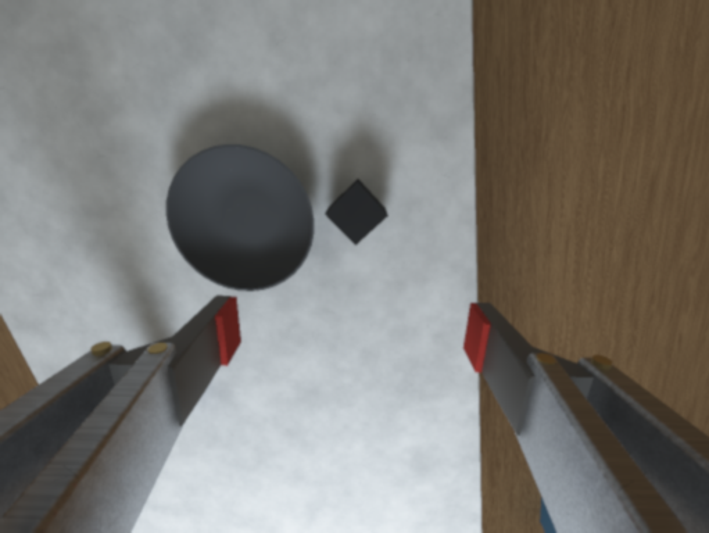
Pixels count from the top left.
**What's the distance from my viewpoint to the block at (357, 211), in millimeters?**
374mm

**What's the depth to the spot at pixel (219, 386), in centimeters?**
52.1cm

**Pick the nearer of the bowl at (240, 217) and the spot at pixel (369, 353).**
The bowl at (240, 217)

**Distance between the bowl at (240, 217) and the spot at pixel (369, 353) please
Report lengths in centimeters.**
26.0cm

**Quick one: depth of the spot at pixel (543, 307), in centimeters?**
145.8cm

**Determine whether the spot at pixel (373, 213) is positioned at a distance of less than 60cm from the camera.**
Yes

